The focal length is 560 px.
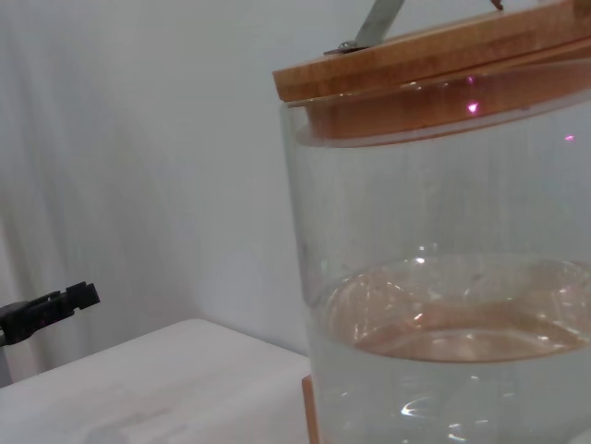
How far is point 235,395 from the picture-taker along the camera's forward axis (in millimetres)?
661

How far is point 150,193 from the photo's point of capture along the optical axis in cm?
90.6

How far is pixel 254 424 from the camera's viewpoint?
598 mm

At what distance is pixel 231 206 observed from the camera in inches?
30.14

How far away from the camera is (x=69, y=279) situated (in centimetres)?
121.6

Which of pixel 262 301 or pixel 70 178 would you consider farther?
pixel 70 178

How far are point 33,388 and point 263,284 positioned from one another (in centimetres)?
33.0

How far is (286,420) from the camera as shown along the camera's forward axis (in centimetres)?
59.9

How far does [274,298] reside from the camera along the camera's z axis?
29.51 inches

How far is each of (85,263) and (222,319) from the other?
1.423ft

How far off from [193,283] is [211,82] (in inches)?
12.71

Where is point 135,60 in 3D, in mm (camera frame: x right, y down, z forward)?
(-248, -242, 839)

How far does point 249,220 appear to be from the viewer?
29.27 inches

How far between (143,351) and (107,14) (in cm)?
50.8

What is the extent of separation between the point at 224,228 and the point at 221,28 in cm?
26.6

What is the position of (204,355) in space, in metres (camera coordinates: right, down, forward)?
(-0.134, 0.182, 0.775)

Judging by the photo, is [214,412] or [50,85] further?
[50,85]

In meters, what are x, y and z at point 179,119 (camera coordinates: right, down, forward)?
(-0.174, -0.147, 0.799)

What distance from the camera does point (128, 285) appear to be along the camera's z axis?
103.8 centimetres

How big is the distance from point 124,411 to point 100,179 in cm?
49.0
